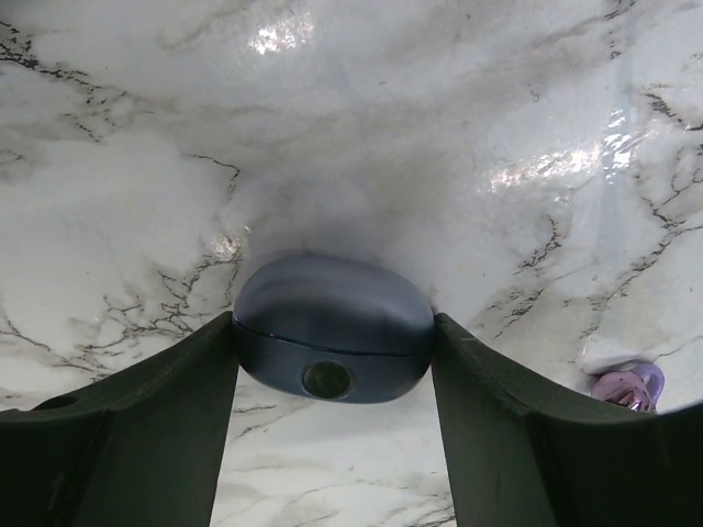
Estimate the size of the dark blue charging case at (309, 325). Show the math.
Physical size ≈ 6.0 cm
Edge pixels: (233, 315), (433, 342)
Size in the image = √((433 − 233)² + (342 − 315)²) = 202 px
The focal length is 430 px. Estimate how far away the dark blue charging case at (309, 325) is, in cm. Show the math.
Depth = focal length × physical size ÷ size in the image = 430 × 6.0 ÷ 202 = 12.8 cm
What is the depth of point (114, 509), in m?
0.071
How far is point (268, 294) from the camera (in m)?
0.122
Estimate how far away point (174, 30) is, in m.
0.113
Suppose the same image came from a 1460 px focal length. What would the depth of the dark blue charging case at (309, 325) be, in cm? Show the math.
Depth = focal length × physical size ÷ size in the image = 1460 × 6.0 ÷ 202 = 43.4 cm
